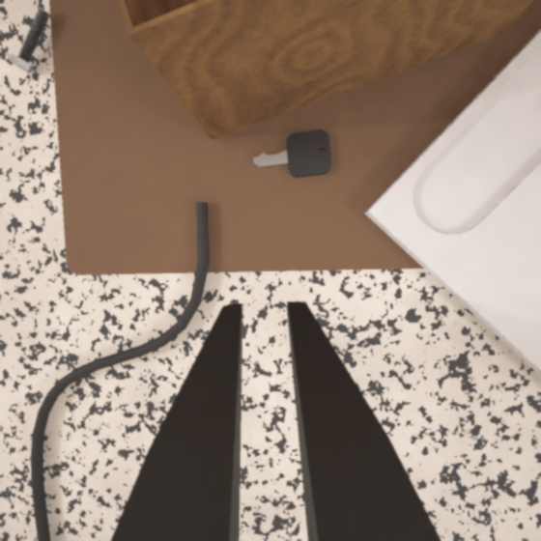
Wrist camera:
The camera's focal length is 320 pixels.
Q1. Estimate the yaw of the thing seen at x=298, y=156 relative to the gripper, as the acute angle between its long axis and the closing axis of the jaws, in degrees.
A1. 4

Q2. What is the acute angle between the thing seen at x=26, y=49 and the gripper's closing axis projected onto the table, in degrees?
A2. 58

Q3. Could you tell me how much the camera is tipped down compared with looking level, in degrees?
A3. 84

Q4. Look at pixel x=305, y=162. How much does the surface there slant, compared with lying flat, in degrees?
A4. 0

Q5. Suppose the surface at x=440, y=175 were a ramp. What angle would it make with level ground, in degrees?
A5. 0

